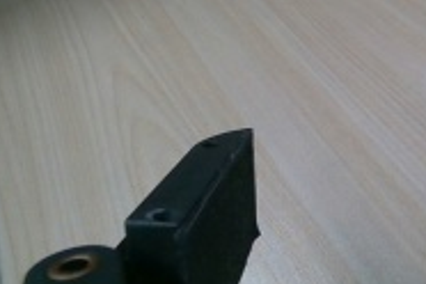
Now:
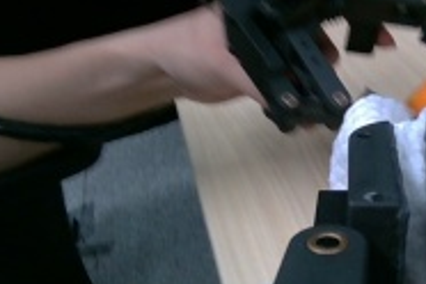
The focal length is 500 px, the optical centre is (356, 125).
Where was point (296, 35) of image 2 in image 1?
out of view
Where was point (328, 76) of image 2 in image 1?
out of view
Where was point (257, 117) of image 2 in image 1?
out of view
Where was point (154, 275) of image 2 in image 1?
hidden
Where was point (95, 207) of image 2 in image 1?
out of view
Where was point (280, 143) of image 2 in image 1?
out of view
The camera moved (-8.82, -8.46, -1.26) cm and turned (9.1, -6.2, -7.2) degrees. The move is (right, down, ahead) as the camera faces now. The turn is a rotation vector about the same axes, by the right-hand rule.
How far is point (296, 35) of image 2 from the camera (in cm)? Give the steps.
Same point in image 1: out of view, so can't triangulate
Depth ≈ 24.3 cm
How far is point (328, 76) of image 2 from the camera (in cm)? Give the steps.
Same point in image 1: out of view, so can't triangulate
Depth ≈ 22.9 cm
